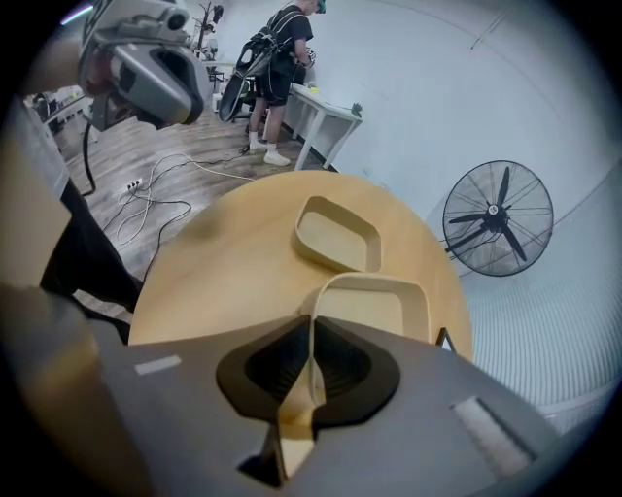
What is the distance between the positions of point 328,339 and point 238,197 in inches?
10.42

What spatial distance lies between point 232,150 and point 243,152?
12.2cm

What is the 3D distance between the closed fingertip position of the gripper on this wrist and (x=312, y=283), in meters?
0.123

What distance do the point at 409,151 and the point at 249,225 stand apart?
1551 mm

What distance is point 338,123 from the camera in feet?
4.599

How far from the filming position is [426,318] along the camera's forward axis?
0.478 feet

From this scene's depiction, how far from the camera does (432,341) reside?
0.270 meters

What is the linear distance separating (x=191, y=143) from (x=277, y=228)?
192.5 cm

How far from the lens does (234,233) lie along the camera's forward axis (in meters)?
0.216

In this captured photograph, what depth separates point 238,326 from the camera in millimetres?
162

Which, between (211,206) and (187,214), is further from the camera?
(187,214)

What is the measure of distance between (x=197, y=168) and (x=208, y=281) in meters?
1.489

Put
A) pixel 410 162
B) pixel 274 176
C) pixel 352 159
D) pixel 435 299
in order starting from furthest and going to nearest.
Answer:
pixel 352 159 → pixel 410 162 → pixel 435 299 → pixel 274 176

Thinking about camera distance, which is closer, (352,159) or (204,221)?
(204,221)

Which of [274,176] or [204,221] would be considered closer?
[204,221]

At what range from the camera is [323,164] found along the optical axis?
1859 millimetres

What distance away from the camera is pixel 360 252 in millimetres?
291

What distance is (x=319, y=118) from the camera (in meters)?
1.011

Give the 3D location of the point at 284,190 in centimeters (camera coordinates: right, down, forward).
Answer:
(-6.1, -11.4, 29.9)

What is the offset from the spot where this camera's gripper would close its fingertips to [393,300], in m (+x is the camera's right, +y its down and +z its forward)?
(0.106, 0.017, 0.056)

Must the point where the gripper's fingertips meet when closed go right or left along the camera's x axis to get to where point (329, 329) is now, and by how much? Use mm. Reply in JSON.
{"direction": "right", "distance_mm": 18}

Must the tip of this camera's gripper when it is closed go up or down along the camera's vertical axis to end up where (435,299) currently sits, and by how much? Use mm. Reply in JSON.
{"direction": "down", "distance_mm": 111}

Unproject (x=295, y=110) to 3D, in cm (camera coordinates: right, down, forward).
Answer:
(-25.2, -196.5, 170.1)

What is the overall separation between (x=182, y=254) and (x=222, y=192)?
1143 millimetres

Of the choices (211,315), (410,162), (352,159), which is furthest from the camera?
(352,159)

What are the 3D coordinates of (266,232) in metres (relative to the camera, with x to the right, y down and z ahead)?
(-0.078, -0.020, 0.239)

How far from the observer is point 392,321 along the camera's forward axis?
0.155 m
